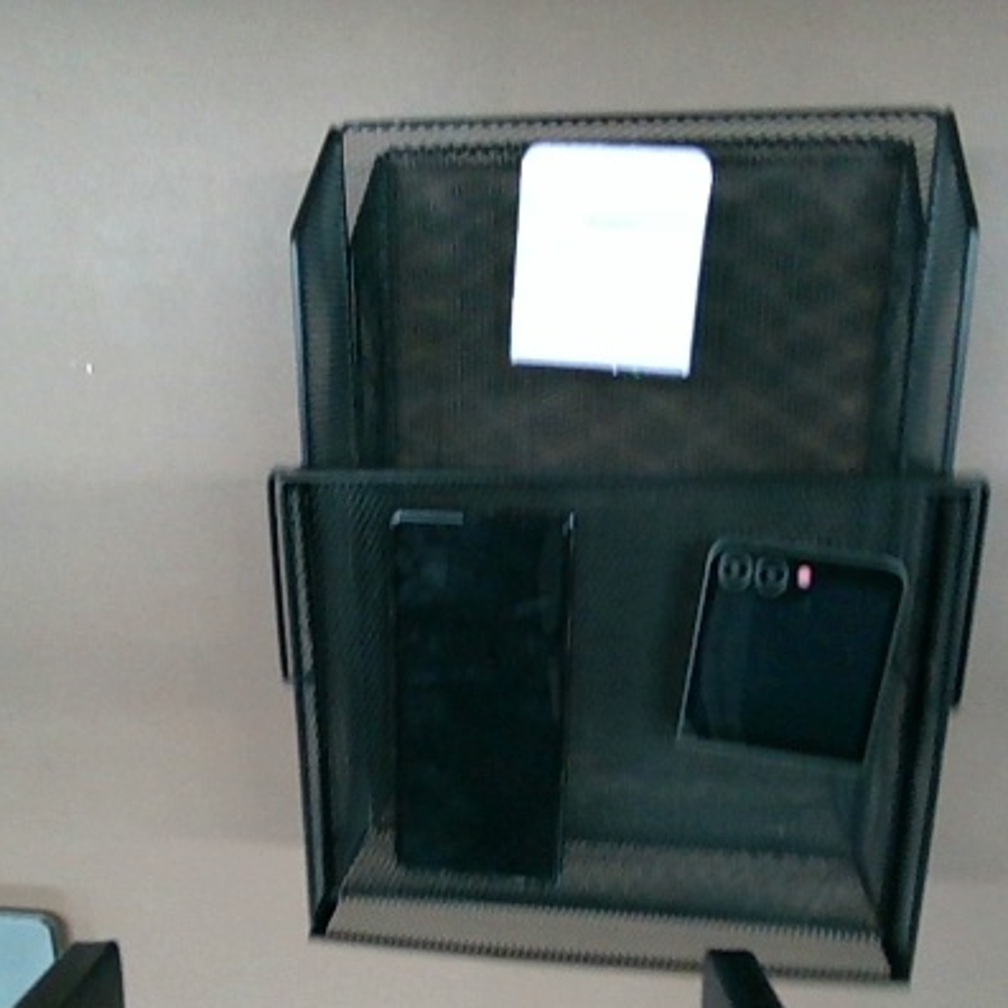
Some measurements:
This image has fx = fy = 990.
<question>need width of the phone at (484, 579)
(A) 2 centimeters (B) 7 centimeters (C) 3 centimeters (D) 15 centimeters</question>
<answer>B</answer>
